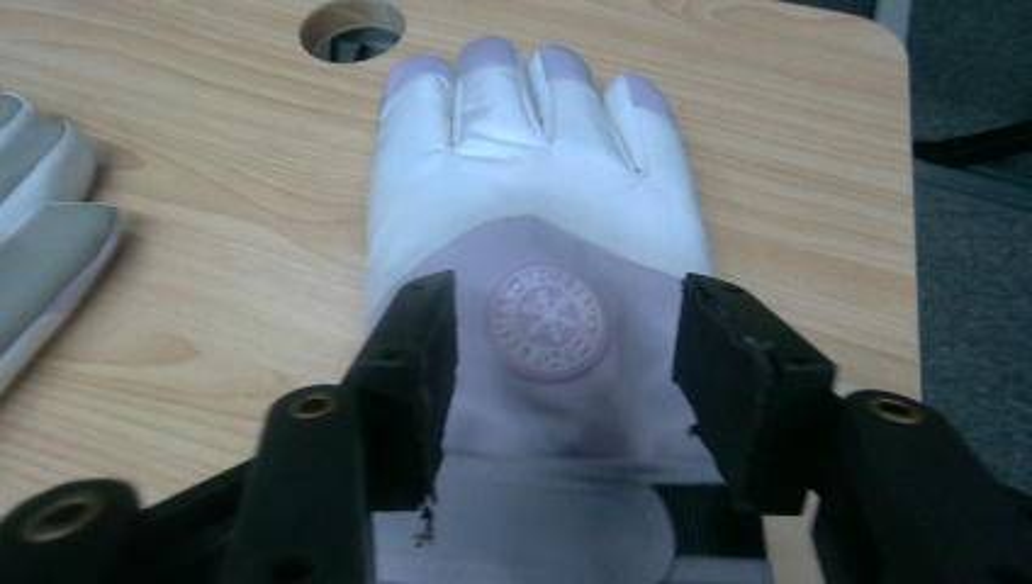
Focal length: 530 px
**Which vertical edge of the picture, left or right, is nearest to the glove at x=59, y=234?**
left

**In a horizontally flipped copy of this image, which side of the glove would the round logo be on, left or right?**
left

